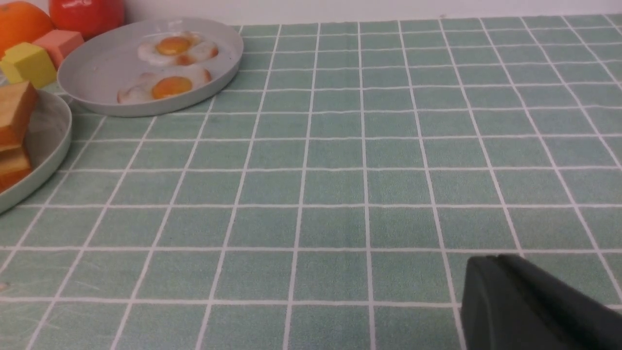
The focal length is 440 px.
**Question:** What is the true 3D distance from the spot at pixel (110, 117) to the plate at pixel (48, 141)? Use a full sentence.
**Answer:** A straight line from the spot at pixel (110, 117) to the plate at pixel (48, 141) would be 5.7 cm long.

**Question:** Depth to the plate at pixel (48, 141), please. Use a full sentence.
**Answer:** The plate at pixel (48, 141) has a depth from the camera of 37.9 cm.

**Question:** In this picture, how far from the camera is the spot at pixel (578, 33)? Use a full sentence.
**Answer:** In this image, the depth of the spot at pixel (578, 33) is roughly 47.6 cm.

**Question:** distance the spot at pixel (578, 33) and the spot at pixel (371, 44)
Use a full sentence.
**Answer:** The spot at pixel (371, 44) lies at a distance from the spot at pixel (578, 33) of about 22.1 cm.

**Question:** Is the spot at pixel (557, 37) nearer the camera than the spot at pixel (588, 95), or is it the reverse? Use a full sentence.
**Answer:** The spot at pixel (557, 37) and the spot at pixel (588, 95) differ in depth, and the closer of them is the spot at pixel (588, 95).

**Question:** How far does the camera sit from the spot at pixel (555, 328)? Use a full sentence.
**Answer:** The range from the camera to the spot at pixel (555, 328) is 8.4 cm.

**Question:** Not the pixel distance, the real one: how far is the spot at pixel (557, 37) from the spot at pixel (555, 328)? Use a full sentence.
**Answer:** A straight line from the spot at pixel (557, 37) to the spot at pixel (555, 328) would be 47.7 cm long.

